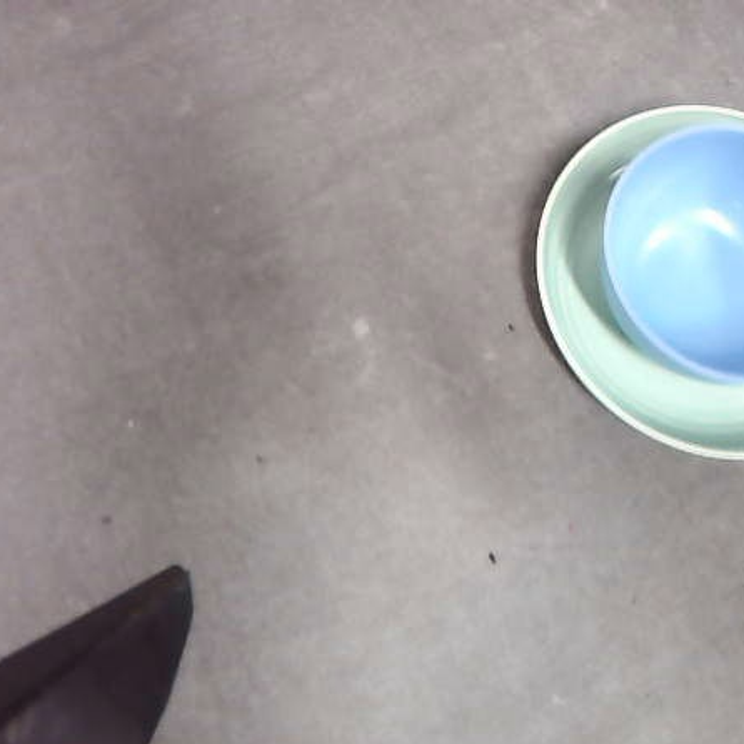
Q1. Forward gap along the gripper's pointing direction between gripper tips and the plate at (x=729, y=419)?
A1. Approximately 27.0 centimetres.

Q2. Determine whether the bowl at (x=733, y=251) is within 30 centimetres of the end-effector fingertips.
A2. No

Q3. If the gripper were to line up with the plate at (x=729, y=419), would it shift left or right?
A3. Right, I think.

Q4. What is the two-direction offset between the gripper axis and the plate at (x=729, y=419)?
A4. It's 13.5 centimetres right and 7.9 centimetres down in the gripper's frame.

